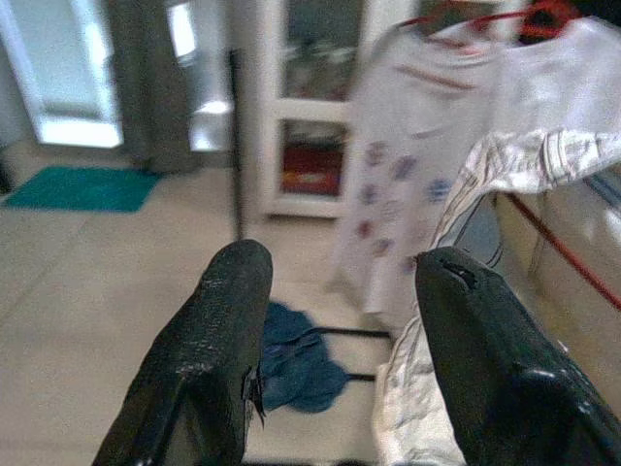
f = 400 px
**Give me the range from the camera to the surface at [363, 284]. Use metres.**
around 0.925 m

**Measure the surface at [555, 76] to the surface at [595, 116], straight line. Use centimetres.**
around 8.0 cm

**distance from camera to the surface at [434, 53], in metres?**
around 0.601 m

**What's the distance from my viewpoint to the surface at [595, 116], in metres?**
around 0.552 m

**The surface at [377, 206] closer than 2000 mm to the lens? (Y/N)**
Y

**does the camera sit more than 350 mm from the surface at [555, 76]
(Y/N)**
Y

